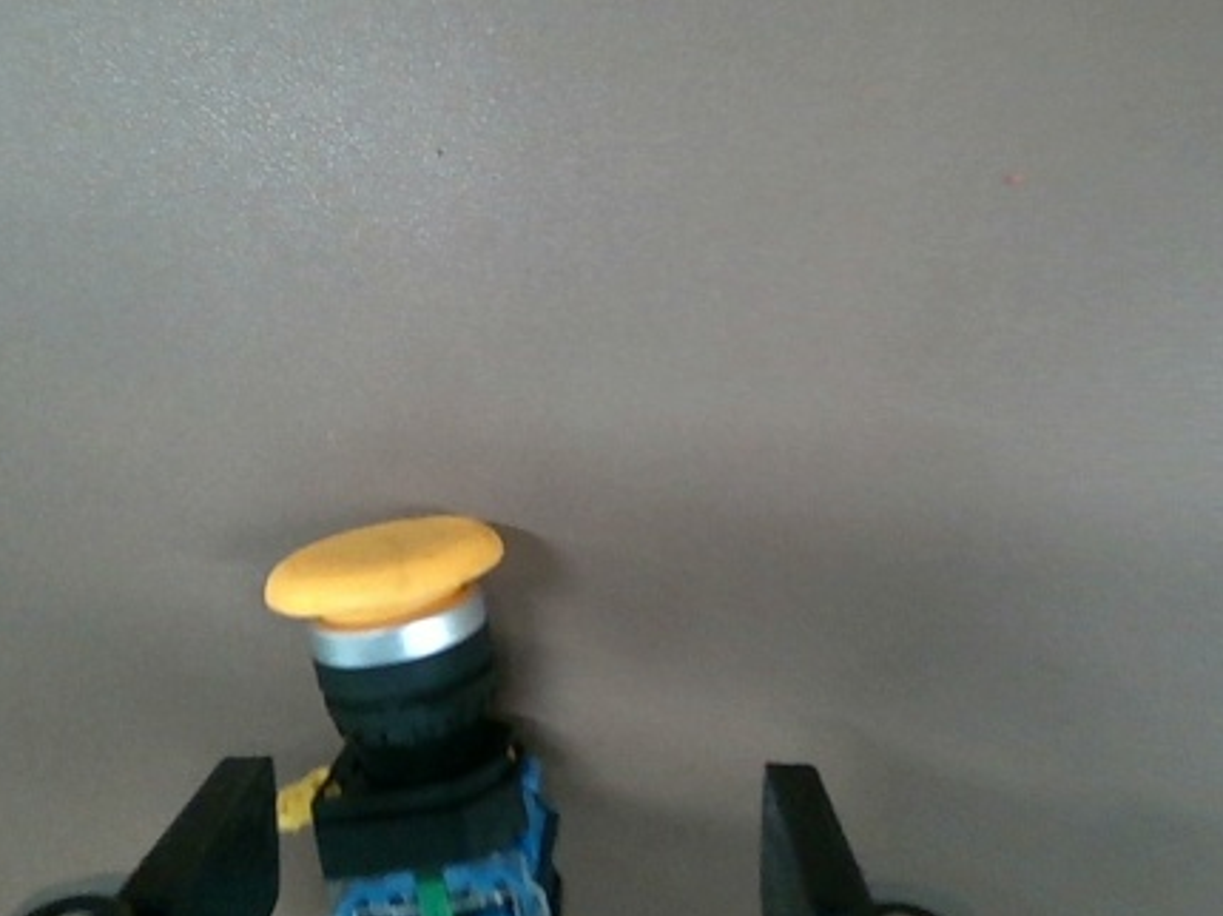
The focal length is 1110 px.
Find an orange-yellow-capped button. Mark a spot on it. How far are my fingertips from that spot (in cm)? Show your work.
Where the fingertips would meet: at (526, 809), depth: about 16.4 cm
Orange-yellow-capped button: at (393, 573), depth: about 17.2 cm
Ahead = object depth - fingertip depth = 17.2 - 16.4 = 0.8 cm
Right of the fingertips: about -2.1 cm
Down from the fingertips: about -3.4 cm
Total distance = sqrt(ahead^2 + right^2 + down^2) = sqrt(0.8^2 + (-2.1)^2 + (-3.4)^2) = 4.1 cm
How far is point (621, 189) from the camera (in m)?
0.196
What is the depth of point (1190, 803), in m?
0.201
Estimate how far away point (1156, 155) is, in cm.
19.3
